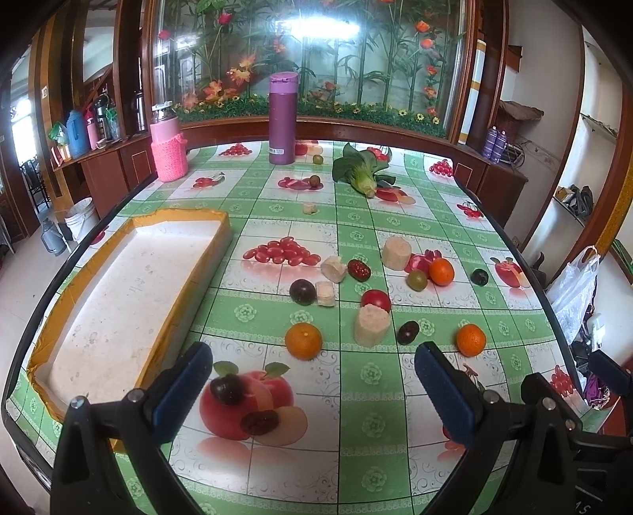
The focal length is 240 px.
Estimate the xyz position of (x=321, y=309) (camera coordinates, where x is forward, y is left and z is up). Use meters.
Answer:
(0.250, -0.008, -0.038)

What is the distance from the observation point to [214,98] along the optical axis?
3.265 ft

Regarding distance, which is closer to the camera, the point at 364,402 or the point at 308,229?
the point at 364,402

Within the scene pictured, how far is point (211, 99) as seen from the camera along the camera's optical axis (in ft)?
3.28

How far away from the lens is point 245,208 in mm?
376

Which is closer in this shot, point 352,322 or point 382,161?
point 352,322

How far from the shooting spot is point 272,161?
527 mm

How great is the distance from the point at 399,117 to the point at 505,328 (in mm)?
1311

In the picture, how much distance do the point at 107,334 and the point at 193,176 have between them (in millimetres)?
405

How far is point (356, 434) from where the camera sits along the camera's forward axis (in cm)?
16.2

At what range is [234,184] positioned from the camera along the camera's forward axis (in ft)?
1.45

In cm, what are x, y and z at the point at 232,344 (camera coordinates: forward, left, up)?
(21.4, 7.6, -6.7)

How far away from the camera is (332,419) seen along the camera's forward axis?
171 millimetres

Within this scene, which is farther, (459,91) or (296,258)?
(459,91)

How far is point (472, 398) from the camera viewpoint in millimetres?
62

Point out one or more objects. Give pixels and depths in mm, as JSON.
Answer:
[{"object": "red tomato", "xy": [376, 299], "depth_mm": 234}, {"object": "purple flask", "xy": [282, 119], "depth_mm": 451}, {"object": "pink knitted-sleeve bottle", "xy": [169, 147], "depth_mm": 401}, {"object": "white foam tray", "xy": [131, 293], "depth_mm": 238}, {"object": "green fruit", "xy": [417, 280], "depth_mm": 267}, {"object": "leafy green vegetable", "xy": [362, 170], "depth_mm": 426}]

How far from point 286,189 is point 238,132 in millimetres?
982

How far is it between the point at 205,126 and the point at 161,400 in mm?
1419
